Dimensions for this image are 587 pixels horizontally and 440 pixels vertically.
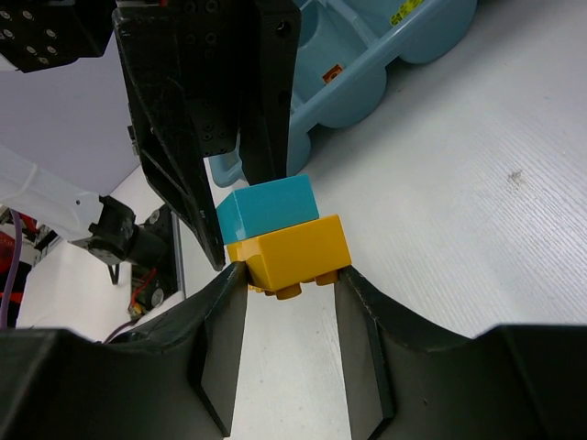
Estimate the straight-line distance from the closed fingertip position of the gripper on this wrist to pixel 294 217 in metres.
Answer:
0.022

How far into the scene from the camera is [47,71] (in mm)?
634

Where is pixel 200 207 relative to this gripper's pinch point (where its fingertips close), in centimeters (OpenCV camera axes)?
(-4.4, -2.6, 2.9)

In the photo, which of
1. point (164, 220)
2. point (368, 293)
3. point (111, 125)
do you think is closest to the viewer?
point (368, 293)

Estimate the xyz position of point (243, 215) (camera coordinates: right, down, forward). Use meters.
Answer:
(-0.018, -0.001, 0.136)

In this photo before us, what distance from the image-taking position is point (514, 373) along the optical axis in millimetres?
34

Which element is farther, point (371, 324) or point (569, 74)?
point (569, 74)

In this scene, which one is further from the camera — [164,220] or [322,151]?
[164,220]

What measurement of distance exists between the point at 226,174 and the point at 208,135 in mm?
232

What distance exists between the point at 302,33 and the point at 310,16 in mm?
29

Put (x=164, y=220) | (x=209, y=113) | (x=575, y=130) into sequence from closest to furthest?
(x=209, y=113)
(x=575, y=130)
(x=164, y=220)

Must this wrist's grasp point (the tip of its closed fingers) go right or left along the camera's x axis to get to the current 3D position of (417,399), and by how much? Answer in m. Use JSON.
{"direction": "right", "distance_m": 0.020}

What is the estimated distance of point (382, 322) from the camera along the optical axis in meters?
0.083

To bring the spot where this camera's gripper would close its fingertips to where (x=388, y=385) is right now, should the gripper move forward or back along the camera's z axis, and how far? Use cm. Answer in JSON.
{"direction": "back", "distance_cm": 8.0}

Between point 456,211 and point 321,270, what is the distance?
27.2 centimetres

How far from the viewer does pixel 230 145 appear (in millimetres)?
231

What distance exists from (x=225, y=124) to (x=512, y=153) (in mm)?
281

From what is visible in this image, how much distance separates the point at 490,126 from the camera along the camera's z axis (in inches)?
14.42

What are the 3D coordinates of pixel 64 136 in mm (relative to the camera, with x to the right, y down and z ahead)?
(-465, -170, 737)

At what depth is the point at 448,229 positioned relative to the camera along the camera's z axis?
350 mm

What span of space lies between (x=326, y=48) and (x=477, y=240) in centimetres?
40.3

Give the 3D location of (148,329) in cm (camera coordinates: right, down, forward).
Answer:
(-3.2, 2.5, 8.1)

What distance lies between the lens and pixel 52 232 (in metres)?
1.010

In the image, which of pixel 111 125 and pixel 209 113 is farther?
pixel 111 125

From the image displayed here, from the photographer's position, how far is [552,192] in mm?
308

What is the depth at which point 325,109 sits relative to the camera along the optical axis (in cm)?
41.2

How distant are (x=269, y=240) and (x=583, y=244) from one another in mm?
284
